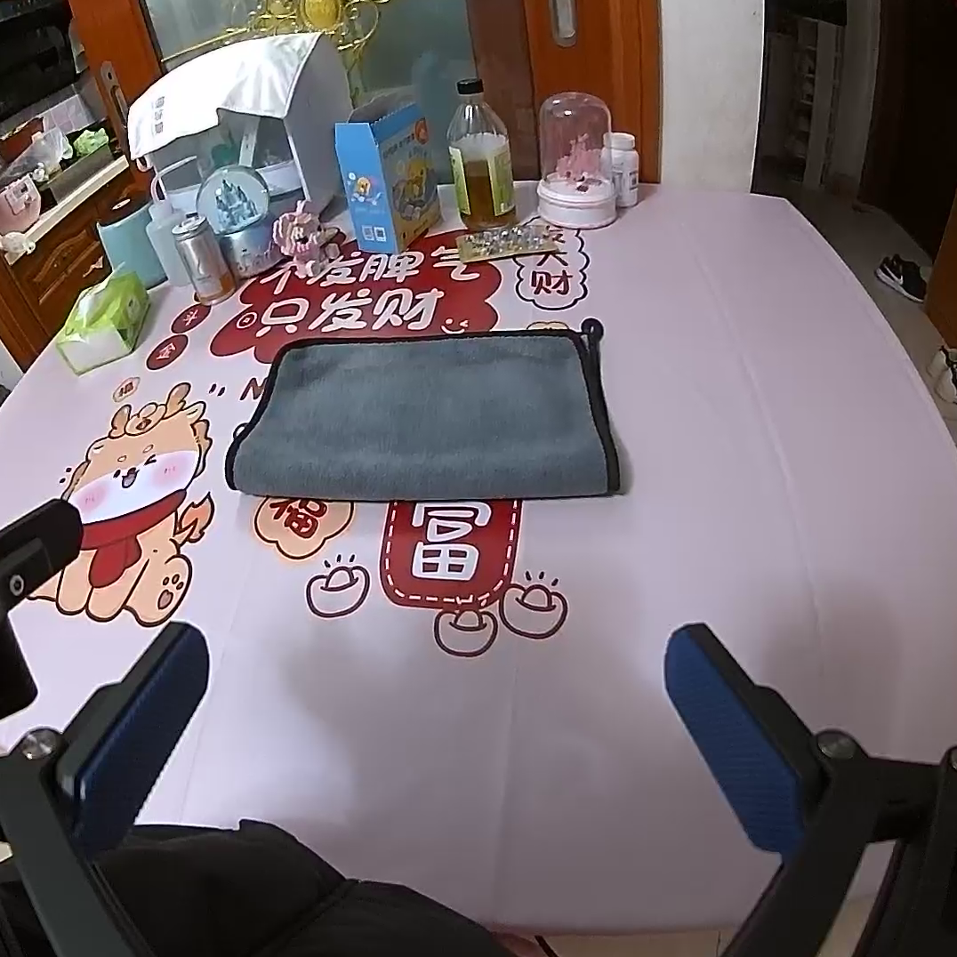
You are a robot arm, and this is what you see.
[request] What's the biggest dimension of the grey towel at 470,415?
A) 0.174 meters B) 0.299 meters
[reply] B
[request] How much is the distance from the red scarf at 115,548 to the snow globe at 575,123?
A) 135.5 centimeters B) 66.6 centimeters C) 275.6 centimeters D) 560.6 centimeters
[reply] B
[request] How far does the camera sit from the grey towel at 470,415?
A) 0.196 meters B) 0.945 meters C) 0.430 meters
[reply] C
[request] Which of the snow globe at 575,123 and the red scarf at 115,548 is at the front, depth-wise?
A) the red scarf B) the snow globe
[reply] A
